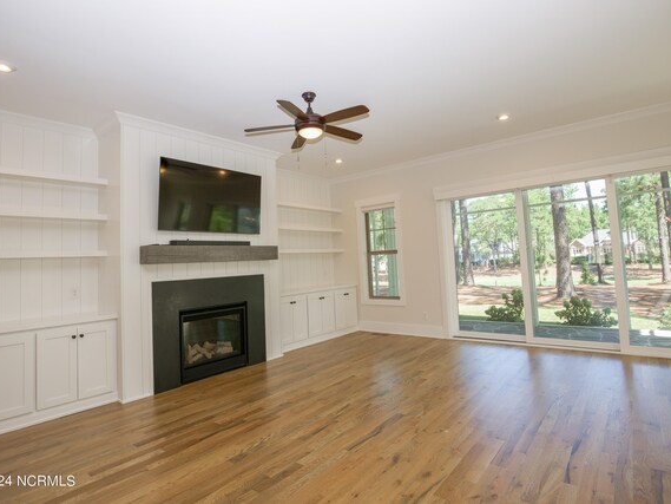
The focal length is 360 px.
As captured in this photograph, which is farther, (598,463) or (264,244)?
(264,244)

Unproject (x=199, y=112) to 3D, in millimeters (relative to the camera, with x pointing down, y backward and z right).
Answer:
(-1442, -3826, -1401)

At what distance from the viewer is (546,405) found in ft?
9.91

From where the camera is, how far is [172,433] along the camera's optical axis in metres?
2.90

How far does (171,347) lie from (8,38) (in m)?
2.91

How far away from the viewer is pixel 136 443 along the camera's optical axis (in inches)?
110

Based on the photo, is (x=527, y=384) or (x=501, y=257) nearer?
(x=527, y=384)

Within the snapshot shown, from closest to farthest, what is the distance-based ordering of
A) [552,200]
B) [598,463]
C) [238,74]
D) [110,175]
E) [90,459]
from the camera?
[598,463], [90,459], [238,74], [110,175], [552,200]

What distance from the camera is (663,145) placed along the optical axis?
4.05 m

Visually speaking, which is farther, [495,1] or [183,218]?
[183,218]

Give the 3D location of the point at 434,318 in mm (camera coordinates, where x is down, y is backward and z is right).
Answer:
(1058, -5792, 1591)

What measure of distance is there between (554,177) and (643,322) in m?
2.06

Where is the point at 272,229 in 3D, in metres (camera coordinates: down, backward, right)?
(-0.32, -5.19, -0.88)

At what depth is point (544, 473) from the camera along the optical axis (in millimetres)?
2101

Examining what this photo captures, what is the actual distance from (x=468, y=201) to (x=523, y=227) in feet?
3.03

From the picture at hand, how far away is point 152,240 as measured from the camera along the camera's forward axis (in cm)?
401

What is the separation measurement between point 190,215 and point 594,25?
4076 millimetres

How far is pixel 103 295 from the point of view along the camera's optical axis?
13.2ft

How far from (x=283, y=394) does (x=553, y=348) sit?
3599 mm

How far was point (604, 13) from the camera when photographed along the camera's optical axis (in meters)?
2.44

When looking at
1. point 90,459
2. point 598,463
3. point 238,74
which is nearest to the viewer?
point 598,463

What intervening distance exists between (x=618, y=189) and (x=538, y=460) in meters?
3.77

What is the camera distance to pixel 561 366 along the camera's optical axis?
4.02 metres
